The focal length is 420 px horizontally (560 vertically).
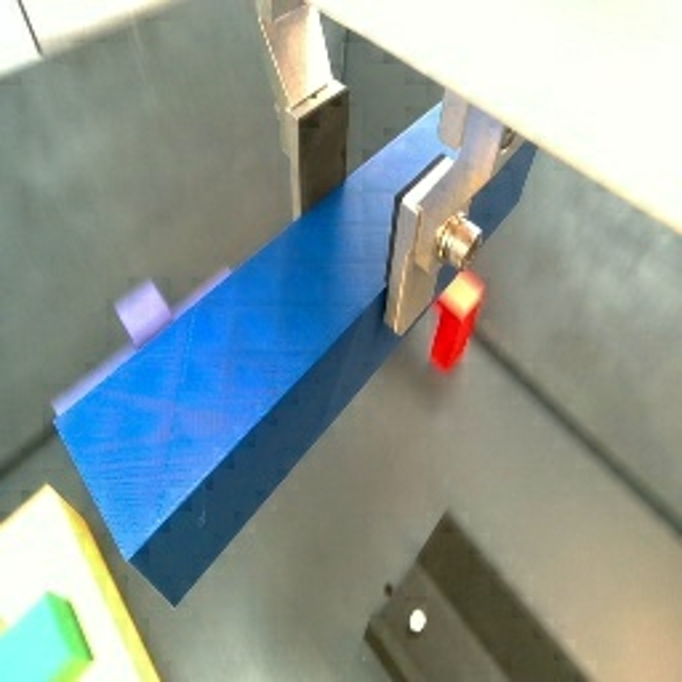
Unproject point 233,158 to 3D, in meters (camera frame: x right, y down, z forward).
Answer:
(-0.105, -0.147, 0.439)

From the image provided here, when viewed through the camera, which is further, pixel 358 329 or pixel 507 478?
pixel 507 478

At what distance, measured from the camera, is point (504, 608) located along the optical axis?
0.934ft

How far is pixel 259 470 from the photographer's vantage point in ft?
0.43

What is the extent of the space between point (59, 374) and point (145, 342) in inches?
5.02

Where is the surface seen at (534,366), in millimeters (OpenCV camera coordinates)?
(191, 16, 395)

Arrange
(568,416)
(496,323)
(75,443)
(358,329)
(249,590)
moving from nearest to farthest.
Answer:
(75,443) → (358,329) → (249,590) → (568,416) → (496,323)

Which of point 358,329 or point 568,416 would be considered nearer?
point 358,329

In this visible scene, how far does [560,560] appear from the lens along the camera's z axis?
1.076ft

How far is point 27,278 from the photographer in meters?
0.35

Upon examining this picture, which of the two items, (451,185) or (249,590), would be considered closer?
(451,185)

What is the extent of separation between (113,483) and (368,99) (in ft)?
1.50

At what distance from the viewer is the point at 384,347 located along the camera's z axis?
16.9 cm

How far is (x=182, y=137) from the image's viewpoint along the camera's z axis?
40.9 centimetres

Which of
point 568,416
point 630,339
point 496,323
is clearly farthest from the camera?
point 496,323

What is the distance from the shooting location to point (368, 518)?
13.42 inches

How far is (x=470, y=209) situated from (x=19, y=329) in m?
0.36

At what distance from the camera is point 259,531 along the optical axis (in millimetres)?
334

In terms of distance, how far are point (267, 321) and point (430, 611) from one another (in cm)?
24.5

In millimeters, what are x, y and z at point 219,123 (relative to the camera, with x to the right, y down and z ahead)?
(-117, -170, 428)

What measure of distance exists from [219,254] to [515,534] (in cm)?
34.2

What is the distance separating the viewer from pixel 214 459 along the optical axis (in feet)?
0.37

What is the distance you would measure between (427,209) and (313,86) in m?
0.06
